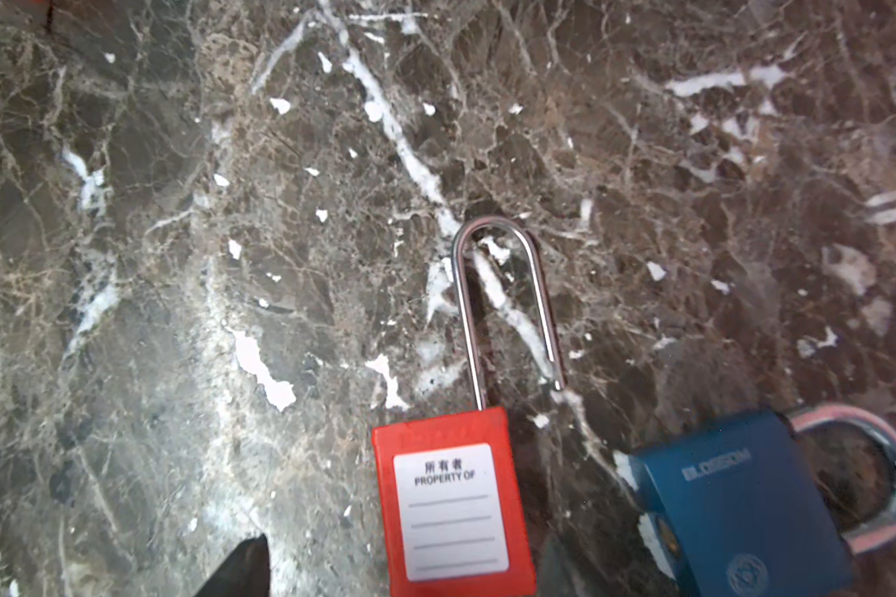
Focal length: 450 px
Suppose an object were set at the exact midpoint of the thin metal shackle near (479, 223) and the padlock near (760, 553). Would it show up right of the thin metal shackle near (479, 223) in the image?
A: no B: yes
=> B
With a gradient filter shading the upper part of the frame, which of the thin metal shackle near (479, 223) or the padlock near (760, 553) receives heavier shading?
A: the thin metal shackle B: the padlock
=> A
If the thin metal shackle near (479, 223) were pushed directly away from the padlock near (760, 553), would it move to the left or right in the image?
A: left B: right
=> A
